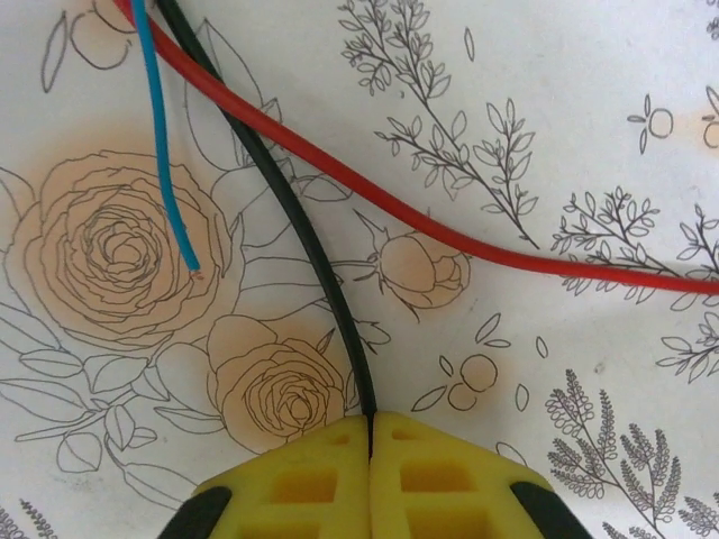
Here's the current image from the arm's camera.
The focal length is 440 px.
how far away is the spot at (361, 61) from the camera in this shot
A rough figure will do. Tell me briefly.
=> From the viewpoint of this photo, the spot at (361, 61) is 8 centimeters away.
how far away is the spot at (260, 356) from the camera in this shot
A rough figure will do. Tell me briefly.
=> From the viewpoint of this photo, the spot at (260, 356) is 9 centimeters away.
how far away is the spot at (93, 121) from the camera in this shot
A rough figure will do. Tell me briefly.
=> From the viewpoint of this photo, the spot at (93, 121) is 8 centimeters away.
how far away is the spot at (502, 271) from the camera in this shot
A rough figure will do. Tell me briefly.
=> From the viewpoint of this photo, the spot at (502, 271) is 9 centimeters away.
how far away is the spot at (376, 305) from the camera in this shot
A rough figure will do. Tell me briefly.
=> From the viewpoint of this photo, the spot at (376, 305) is 9 centimeters away.
how far away is the spot at (78, 149) from the camera in this shot
A rough figure will do. Tell me briefly.
=> From the viewpoint of this photo, the spot at (78, 149) is 8 centimeters away.
Estimate the camera's range to the spot at (440, 73). A rough figure will do. Tell me briefly.
=> The spot at (440, 73) appears at a camera distance of 8 centimeters.
How far is it from the spot at (260, 356) over to the spot at (93, 121)? A rough figure will do. Tell me briefly.
=> Straight-line distance, the spot at (260, 356) to the spot at (93, 121): 5 centimeters.
